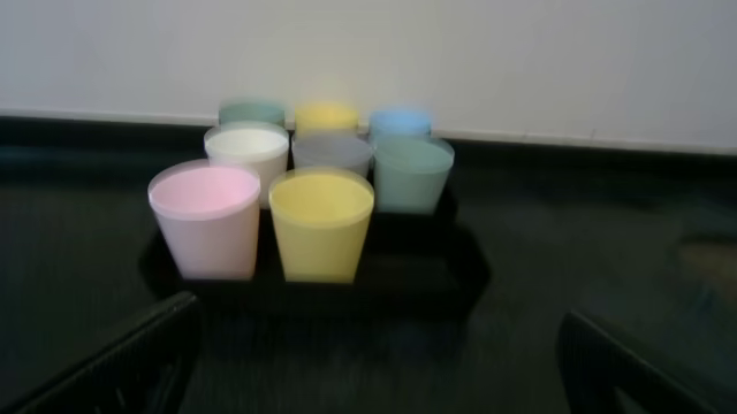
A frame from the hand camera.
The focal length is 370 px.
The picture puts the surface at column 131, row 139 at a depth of 47.7 centimeters.
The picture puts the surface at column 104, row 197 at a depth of 40.1 centimeters.
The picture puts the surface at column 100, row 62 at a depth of 43.5 centimeters.
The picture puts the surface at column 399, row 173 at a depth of 32.8 centimeters.
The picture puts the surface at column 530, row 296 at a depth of 32.8 centimeters.
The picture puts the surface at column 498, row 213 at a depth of 44.0 centimeters.
